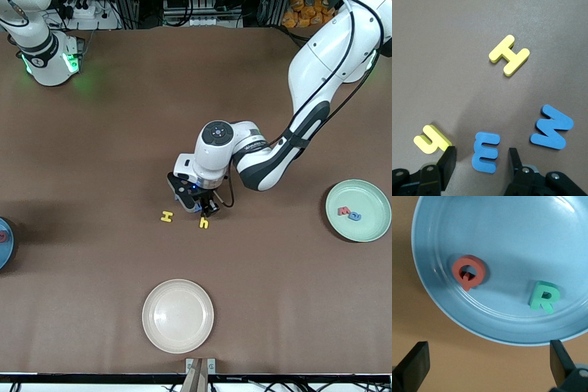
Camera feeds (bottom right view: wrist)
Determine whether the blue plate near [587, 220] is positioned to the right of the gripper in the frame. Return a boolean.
True
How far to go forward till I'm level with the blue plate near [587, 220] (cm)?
2.4 centimeters.
